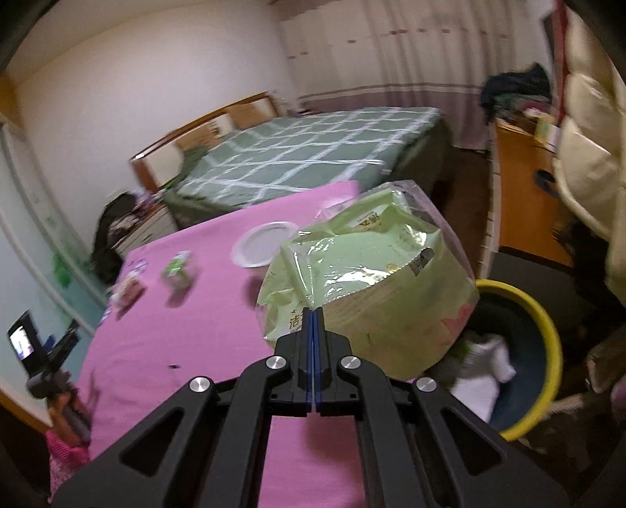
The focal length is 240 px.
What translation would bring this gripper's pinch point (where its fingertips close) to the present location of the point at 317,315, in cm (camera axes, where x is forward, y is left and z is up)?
(-1.8, -0.2, 0.8)

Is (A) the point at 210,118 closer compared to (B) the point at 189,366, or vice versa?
(B) the point at 189,366

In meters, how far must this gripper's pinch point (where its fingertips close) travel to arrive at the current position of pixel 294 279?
0.03

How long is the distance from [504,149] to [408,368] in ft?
4.38

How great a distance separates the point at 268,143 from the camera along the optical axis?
6.228ft

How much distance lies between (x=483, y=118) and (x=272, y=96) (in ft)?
8.68

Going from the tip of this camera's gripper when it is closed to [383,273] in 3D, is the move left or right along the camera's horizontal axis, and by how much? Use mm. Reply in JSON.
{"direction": "right", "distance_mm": 39}

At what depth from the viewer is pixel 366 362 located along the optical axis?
0.08 m

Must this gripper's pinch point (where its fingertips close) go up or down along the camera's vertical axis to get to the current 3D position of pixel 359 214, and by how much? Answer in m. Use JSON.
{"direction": "up", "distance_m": 0.064}

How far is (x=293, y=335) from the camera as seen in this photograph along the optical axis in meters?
0.10

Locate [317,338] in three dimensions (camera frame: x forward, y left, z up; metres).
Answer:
(0.096, -0.003, -0.034)

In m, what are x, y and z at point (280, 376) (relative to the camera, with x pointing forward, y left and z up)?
(0.074, 0.010, -0.041)

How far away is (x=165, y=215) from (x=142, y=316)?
1.81 meters

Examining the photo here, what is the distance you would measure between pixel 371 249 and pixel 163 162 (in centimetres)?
253.2

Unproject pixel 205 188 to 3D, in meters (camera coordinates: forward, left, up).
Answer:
(1.439, 0.691, 0.449)

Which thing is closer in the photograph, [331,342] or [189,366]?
[331,342]

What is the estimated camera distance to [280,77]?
268.8 centimetres

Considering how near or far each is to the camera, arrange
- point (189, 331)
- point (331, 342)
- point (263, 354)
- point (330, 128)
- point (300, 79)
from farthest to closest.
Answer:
point (300, 79), point (330, 128), point (189, 331), point (263, 354), point (331, 342)

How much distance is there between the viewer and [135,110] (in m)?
1.57

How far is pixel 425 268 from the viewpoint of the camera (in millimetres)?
127

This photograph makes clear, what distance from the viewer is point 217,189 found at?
132.6cm

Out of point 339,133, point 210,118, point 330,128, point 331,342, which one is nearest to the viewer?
point 331,342

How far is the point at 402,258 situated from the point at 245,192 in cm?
110.9

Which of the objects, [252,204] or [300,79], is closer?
[252,204]

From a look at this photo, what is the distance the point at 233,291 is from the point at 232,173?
1334 millimetres

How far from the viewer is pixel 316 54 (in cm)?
240.4

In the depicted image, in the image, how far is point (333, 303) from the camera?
12.4 cm
